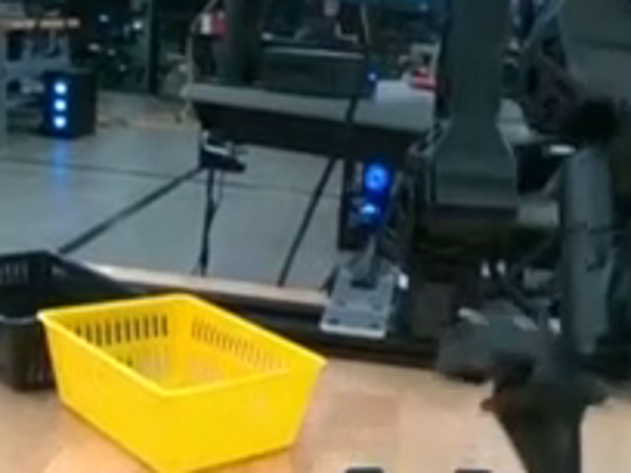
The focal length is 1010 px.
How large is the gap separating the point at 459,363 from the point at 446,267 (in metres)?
0.29

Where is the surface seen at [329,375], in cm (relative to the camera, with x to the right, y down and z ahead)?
(1.0, 10.2, 72.3)

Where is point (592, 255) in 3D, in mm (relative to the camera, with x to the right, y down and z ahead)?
(132, 9, 479)

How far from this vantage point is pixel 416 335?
0.77m

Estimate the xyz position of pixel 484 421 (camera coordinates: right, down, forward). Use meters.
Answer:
(0.113, 0.124, 0.662)

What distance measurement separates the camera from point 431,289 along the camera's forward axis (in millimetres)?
764

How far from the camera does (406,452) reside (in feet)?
1.97

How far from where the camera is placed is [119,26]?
5580mm

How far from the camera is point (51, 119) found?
5.58 metres

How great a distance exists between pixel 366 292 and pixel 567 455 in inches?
16.05

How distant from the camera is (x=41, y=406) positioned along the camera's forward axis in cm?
62.0

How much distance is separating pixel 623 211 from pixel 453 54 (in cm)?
27.2

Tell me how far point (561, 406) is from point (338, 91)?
88.1 cm

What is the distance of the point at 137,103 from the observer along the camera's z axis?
18.713 ft

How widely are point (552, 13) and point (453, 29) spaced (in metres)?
0.16

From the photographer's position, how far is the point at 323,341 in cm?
76.3

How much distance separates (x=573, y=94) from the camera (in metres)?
0.52
